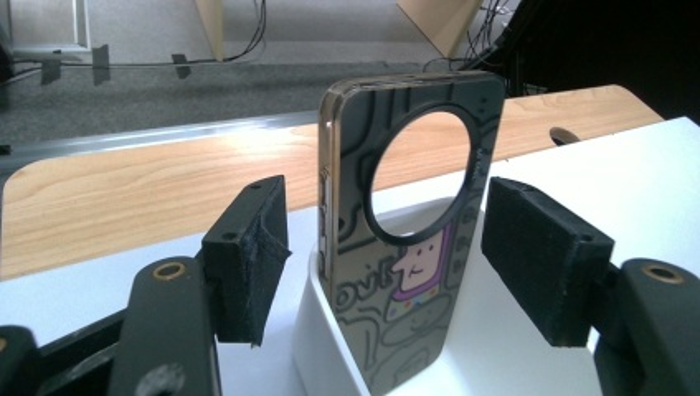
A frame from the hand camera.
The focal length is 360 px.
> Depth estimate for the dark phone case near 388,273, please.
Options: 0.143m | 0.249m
0.143m
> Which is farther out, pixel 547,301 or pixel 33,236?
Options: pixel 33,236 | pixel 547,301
pixel 33,236
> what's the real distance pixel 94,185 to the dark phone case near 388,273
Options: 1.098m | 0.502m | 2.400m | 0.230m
0.230m
